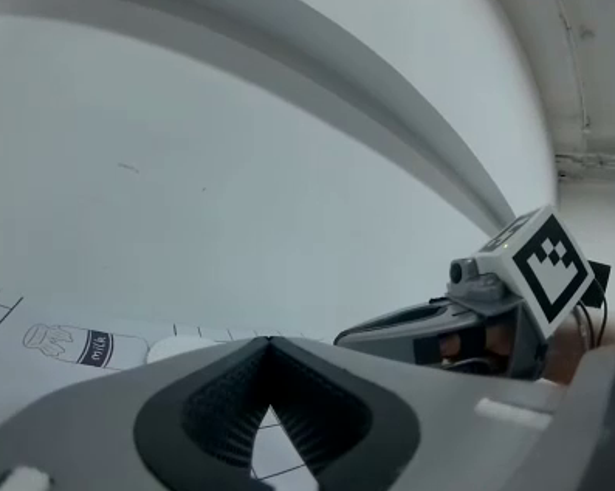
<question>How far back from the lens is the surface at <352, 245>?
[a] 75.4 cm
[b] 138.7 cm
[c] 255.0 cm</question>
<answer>[a]</answer>
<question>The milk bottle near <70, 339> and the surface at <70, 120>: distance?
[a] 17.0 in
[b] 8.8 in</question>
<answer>[a]</answer>
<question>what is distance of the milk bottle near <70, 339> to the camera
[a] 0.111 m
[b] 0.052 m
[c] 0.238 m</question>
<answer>[c]</answer>
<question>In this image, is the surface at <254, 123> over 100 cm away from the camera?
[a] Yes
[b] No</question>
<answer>[b]</answer>
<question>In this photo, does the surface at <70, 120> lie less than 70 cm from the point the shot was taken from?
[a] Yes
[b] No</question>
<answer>[a]</answer>
